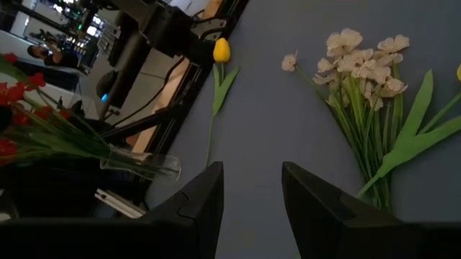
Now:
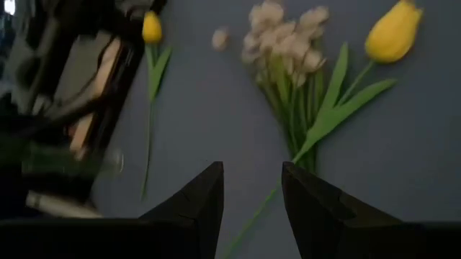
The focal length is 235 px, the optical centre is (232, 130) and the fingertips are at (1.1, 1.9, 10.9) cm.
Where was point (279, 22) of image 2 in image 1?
[355, 50]
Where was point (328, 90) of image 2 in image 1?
[409, 117]
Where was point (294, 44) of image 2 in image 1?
[373, 68]
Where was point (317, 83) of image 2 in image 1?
[395, 109]
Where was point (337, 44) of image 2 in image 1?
[417, 74]
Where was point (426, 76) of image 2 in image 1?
out of view
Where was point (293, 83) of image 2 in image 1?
[370, 106]
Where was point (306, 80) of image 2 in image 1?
[383, 105]
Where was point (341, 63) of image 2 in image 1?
[425, 90]
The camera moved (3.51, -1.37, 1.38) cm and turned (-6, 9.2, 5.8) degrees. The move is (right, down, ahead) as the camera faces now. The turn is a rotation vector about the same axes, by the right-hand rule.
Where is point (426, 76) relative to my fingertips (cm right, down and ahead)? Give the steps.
Same point in image 1: out of view, so can't triangulate
Depth ≈ 19.7 cm
Right of the camera = (x − centre x) × depth / focal length = (426 − 232) × 19.7 / 235 = 16.3 cm
Down from the camera = (y − centre y) × depth / focal length = (76 − 130) × 19.7 / 235 = -4.5 cm
Offset = (right, down, depth) − fingertips = (16.3, -4.5, 19.7) − (1.1, 1.9, 10.9) = (15.2, -6.4, 8.8) cm
Between the fingers? no
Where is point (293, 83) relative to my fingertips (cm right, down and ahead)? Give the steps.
Same point in image 1: (370, 106)
Lens distortion: small
Corrected for the turn = (370, 106) rotated by (6, -9.2, -5.8) degrees = (321, 72)
Disparity in x = 321 − 293 = 28 px
Pixels from centre = 321 − 232 = 89 px
Depth = (focal length × move right − pixels from centre × move ahead) / disparity = (235 × 3.51 − 89 × 1.38) / 28 = (824.85 − 122.82) / 28 = 702.03 / 28 = 25.1 cm
Right of the camera = (x − centre x) × depth / focal length = (293 − 232) × 25.1 / 235 = 6.5 cm
Down from the camera = (y − centre y) × depth / focal length = (83 − 130) × 25.1 / 235 = -5.0 cm
Offset = (right, down, depth) − fingertips = (6.5, -5.0, 25.1) − (1.1, 1.9, 10.9) = (5.4, -6.9, 14.2) cm
Between the fingers? no
